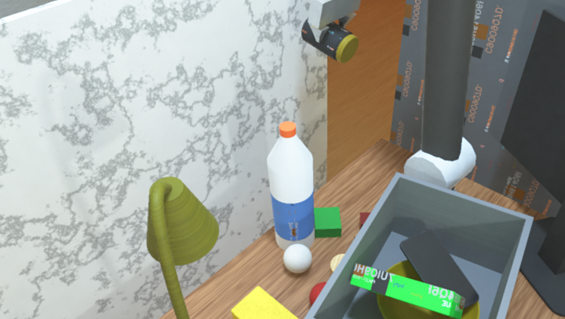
Give me the depth of the box at (409, 291). Report lengths in centimeters. Number only.
73.4
Give me the depth of the ball at (297, 258). Report lengths in centimeters. Number only.
91.5
The bottle at (291, 189) to the surface at (288, 301), how far? Report lengths in centimeters. Number only.
22.9
Where along the depth axis is the jar at (333, 41), counting from the camera? Report lengths in centimeters. Number only.
100.5
Checking: how far is the bottle at (291, 189) from my camera right now? Report lengths in centimeters. Number only.
86.8
If I'm looking through this camera, how far away is the surface at (424, 111)? Report lengths in centimeters. Number only.
89.5
